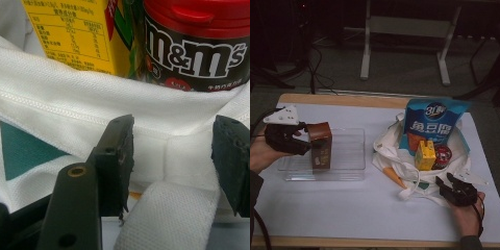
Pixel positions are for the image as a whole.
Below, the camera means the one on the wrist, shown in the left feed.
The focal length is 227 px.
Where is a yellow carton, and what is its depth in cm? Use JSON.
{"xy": [71, 31], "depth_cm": 10.6}
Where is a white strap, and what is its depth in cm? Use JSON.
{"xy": [167, 219], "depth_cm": 6.7}
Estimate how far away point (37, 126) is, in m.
0.118
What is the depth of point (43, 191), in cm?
9.8
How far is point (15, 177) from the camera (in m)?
0.104
